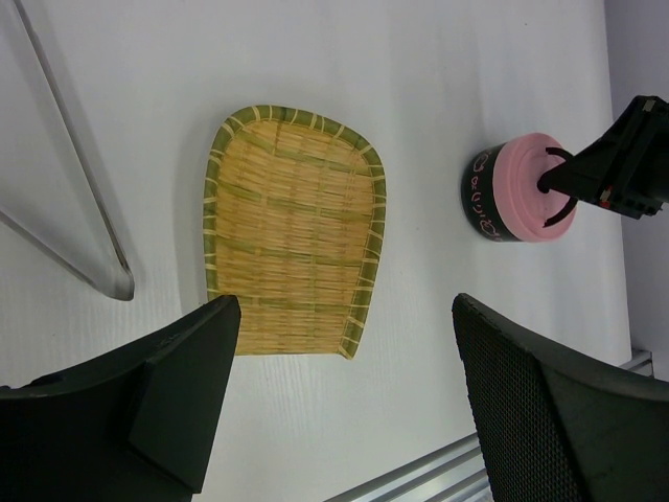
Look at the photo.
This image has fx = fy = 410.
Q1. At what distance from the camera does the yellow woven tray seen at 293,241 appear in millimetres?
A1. Approximately 369 millimetres.

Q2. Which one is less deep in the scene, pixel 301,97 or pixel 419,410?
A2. Pixel 301,97.

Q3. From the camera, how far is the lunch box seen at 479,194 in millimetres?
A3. Approximately 457 millimetres.

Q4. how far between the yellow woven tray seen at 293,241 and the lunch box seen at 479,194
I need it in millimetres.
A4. Approximately 224 millimetres.

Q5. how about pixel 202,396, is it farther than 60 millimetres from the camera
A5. Yes.

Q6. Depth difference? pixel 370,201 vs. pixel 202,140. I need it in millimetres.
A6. Approximately 52 millimetres.

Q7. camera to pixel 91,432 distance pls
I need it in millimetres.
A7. Approximately 66 millimetres.

